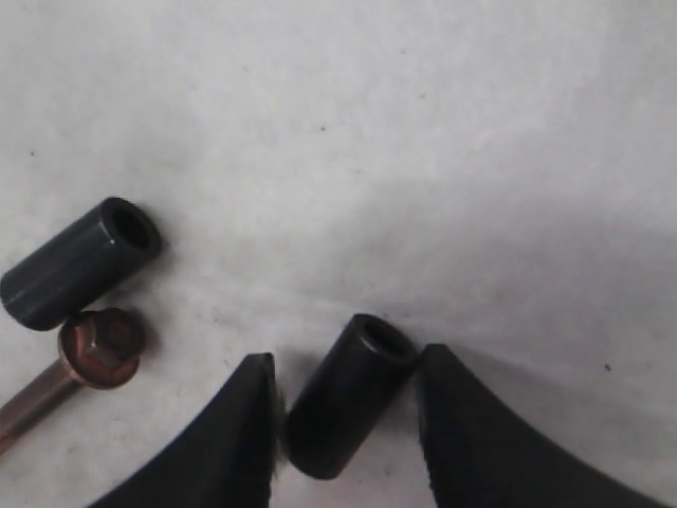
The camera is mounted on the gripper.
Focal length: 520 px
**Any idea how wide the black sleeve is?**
About 1.7 cm

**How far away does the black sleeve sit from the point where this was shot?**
About 10.7 cm

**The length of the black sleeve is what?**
About 3.7 cm

